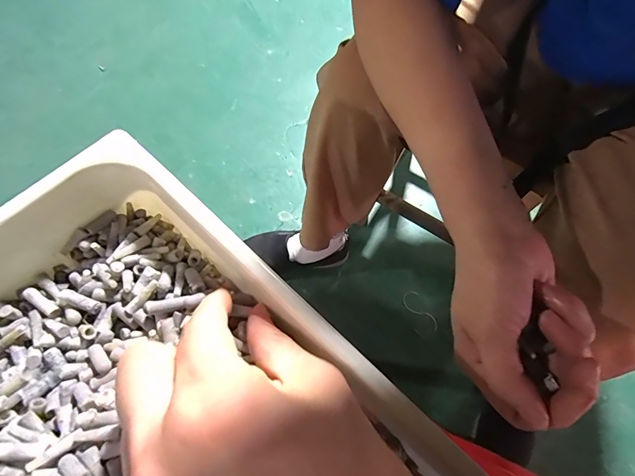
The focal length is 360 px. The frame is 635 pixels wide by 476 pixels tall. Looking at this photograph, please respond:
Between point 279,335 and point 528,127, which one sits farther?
point 528,127

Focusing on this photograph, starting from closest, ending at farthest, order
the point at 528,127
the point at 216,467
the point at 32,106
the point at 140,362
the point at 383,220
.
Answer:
the point at 216,467 → the point at 140,362 → the point at 528,127 → the point at 383,220 → the point at 32,106

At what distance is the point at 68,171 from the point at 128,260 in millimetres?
53

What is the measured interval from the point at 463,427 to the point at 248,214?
0.575 m

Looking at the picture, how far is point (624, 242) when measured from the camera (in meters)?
0.284

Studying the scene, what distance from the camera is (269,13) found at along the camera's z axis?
0.988m

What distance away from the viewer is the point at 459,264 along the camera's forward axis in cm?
21.8

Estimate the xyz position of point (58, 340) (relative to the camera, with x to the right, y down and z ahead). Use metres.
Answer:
(-0.131, 0.052, 0.183)

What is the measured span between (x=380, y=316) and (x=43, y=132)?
2.815 feet

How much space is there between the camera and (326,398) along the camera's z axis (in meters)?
0.125

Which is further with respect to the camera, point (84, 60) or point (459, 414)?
point (84, 60)

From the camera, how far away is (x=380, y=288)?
2.416 ft

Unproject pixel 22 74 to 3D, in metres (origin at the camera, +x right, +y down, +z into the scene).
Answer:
(-0.751, -0.416, 0.918)

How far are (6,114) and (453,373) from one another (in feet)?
3.825

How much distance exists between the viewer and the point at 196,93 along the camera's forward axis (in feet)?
2.902

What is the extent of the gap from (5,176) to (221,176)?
456 millimetres

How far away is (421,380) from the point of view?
0.663m

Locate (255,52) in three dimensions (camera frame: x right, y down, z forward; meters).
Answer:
(-0.160, -0.483, 0.938)

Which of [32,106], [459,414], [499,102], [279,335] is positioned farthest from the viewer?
[32,106]

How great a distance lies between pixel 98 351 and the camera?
0.585 feet

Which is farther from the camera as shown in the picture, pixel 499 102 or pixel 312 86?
pixel 312 86

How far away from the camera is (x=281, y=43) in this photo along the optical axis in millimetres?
952

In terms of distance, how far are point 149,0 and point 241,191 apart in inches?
26.46
